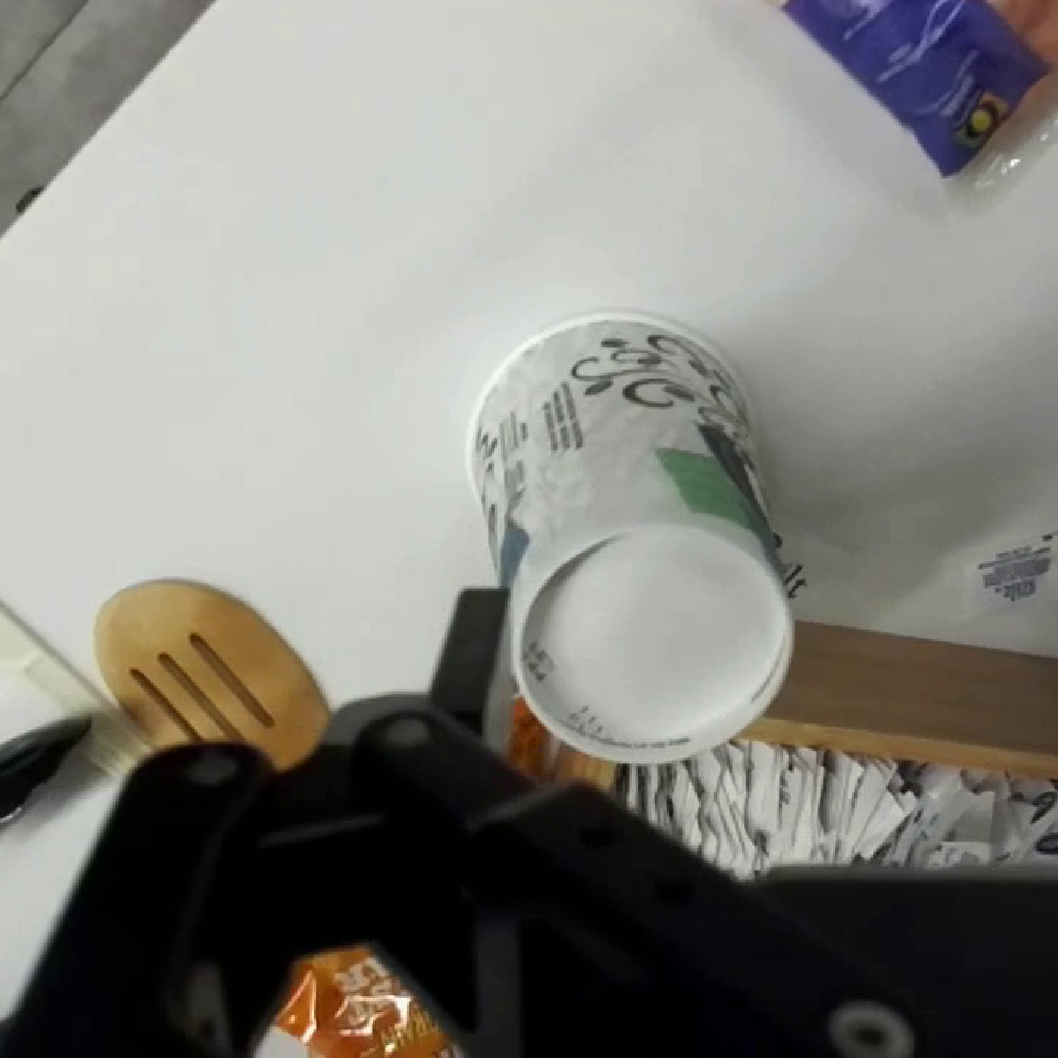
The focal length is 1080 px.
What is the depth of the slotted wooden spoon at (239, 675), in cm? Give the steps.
Physical size: about 7.1 cm
Edges: (95, 651), (318, 689)
Size in the image = sqrt((318 - 95)^2 + (689 - 651)^2) = 226 px
Depth = focal length * physical size / size in the image = 1080 * 7.1 / 226 = 33.9 cm
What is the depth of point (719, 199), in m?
0.299
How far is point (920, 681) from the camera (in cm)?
34.3
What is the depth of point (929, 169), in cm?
30.0
